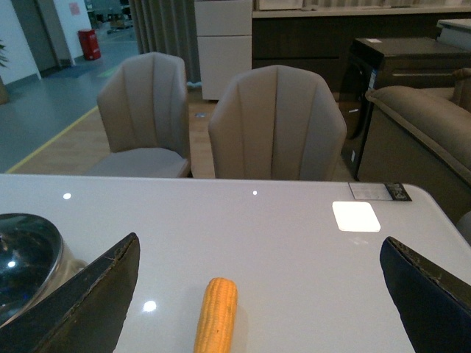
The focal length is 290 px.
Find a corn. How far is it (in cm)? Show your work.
Pixel: (215, 329)
Edge pixels: (200, 314), (234, 319)
Size in pixels = √((234 - 200)² + (319 - 314)²) = 34 px
Actual size ≈ 4.7 cm
Distance from the camera = focal length · actual size / size in pixels = 290 · 4.7 / 34 = 40.1 cm
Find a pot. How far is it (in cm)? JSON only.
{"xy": [38, 262], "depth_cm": 46.1}
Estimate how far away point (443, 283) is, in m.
0.07
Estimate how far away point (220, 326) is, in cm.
38.2
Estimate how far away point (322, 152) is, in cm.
101.3
